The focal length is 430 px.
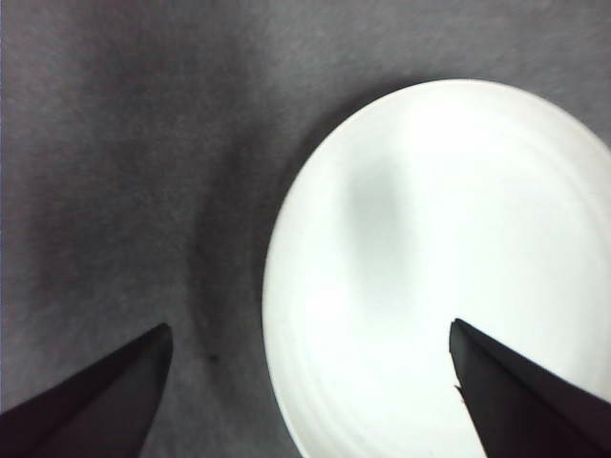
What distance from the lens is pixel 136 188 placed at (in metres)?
0.187

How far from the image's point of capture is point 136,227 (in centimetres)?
18.5

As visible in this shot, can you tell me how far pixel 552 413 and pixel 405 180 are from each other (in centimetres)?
14.8

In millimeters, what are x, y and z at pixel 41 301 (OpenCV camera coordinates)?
(-108, 29, 173)

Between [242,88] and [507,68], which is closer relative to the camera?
[242,88]

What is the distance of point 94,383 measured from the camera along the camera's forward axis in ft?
0.292

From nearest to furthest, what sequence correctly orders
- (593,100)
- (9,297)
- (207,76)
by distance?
(9,297) → (207,76) → (593,100)

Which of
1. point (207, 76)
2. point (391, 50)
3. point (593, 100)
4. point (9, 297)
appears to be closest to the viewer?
point (9, 297)

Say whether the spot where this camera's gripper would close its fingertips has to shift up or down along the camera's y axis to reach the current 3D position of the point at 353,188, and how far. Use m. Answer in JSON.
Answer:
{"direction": "up", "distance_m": 0.049}

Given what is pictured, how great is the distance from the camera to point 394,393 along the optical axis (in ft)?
0.658

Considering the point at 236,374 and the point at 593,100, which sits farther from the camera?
the point at 593,100

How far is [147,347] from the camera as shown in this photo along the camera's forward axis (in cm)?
10.6

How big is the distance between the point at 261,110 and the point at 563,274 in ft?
0.575

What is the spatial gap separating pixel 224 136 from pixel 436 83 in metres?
0.100

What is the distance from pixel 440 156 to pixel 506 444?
152 millimetres

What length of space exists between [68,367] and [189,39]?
5.92 inches

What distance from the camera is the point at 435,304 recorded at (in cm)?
21.1

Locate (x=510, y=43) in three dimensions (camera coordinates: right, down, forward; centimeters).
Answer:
(11.0, -10.4, 24.2)

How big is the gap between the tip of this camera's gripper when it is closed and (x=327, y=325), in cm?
7.3

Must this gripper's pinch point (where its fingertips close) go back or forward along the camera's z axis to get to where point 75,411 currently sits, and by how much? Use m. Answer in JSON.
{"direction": "back", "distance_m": 0.043}

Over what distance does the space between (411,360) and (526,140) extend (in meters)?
0.125

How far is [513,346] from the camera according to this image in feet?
0.709

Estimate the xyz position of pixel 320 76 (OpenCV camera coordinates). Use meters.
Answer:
(0.004, -0.075, 0.213)

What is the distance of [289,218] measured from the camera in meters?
0.175

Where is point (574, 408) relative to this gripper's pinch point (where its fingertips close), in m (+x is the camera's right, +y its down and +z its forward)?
(0.045, 0.002, -0.047)

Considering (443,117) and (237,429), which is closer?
(237,429)

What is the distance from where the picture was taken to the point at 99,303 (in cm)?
17.8
